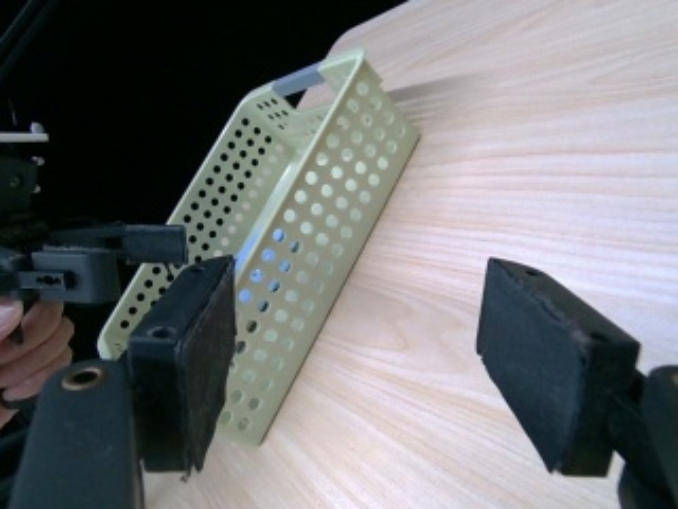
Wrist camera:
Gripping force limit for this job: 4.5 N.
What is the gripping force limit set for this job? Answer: 4.5 N
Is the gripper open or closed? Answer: It is open.
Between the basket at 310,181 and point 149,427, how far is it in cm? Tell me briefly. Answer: The straight-line distance between point 149,427 and the basket at 310,181 is 25.6 centimetres.
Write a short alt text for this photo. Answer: A pale green plastic basket with round holes sits on a light wood table, seen past black gripper fingers.
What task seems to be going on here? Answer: The gripper seems to be reaching toward a container with holes in its sides, perhaps to pick it up or use what's in it.
